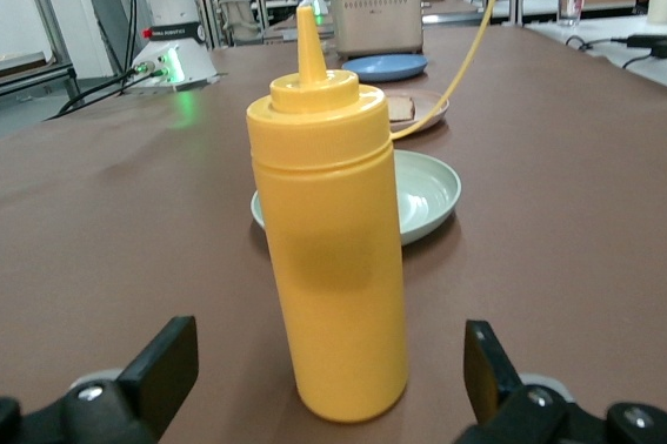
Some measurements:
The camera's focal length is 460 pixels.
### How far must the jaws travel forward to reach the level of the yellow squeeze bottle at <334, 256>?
1.2 inches

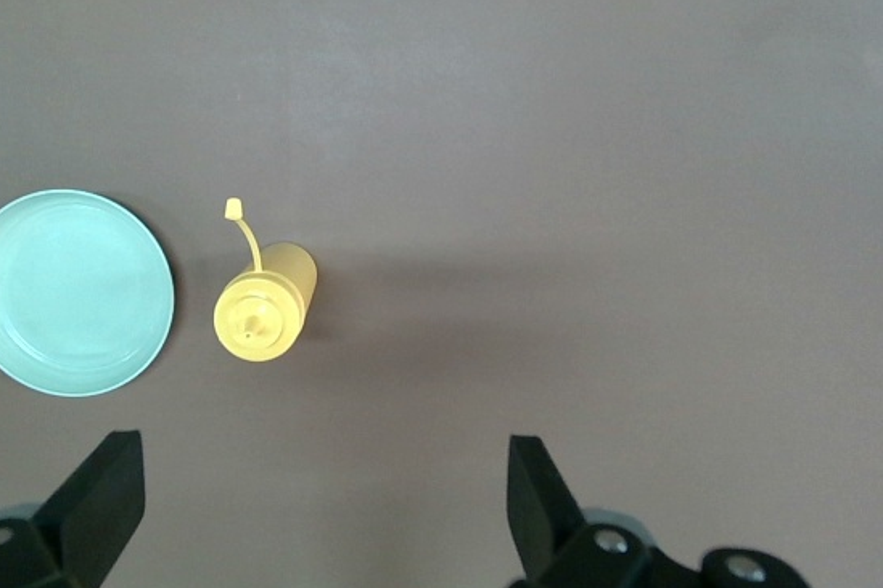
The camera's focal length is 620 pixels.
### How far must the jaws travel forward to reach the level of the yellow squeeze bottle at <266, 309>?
10.6 inches

